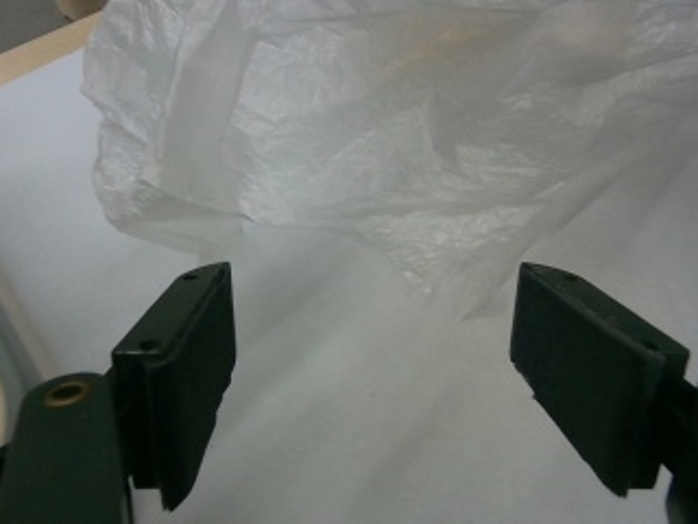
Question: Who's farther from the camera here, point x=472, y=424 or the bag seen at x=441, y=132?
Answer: The bag seen at x=441, y=132.

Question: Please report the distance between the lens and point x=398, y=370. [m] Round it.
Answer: 0.20m.

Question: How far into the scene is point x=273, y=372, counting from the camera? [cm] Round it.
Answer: 20cm.

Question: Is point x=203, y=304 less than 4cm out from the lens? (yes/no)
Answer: No.

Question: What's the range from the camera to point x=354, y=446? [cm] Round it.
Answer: 18cm.

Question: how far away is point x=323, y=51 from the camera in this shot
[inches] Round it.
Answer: 12in.

